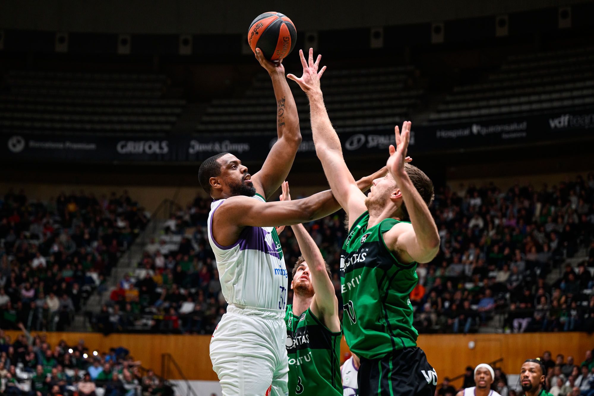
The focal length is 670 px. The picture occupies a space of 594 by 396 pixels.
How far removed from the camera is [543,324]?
15.6 m

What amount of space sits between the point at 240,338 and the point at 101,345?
16.3 metres

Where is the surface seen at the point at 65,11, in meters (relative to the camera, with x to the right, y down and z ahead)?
(-10.00, -8.03, 28.92)

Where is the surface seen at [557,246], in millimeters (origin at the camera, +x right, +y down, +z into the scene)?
(6972, 1286, 17922)

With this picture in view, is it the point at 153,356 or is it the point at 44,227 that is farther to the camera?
the point at 44,227

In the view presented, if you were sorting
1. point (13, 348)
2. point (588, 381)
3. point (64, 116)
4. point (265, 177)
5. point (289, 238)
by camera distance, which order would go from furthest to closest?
point (64, 116) → point (289, 238) → point (13, 348) → point (588, 381) → point (265, 177)

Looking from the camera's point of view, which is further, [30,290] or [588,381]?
[30,290]

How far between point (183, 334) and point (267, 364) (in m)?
15.3

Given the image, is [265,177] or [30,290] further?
[30,290]

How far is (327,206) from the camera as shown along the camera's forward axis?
14.8 feet

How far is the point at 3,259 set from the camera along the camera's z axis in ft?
72.5

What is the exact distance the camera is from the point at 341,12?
92.8 ft

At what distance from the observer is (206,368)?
63.1 feet

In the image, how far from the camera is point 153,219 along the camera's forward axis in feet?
85.9

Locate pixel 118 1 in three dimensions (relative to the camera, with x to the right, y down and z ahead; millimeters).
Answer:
(-7803, -8575, 29297)

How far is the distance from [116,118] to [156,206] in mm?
3892

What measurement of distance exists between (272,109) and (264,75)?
3391mm

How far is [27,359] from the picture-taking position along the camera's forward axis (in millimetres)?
17391

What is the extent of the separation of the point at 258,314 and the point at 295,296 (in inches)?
56.5

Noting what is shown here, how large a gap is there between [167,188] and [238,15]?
8085 mm

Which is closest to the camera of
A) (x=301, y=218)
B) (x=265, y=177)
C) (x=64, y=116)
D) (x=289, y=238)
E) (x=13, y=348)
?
(x=301, y=218)

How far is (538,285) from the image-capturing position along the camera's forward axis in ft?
53.6

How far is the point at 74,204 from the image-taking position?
25.3m
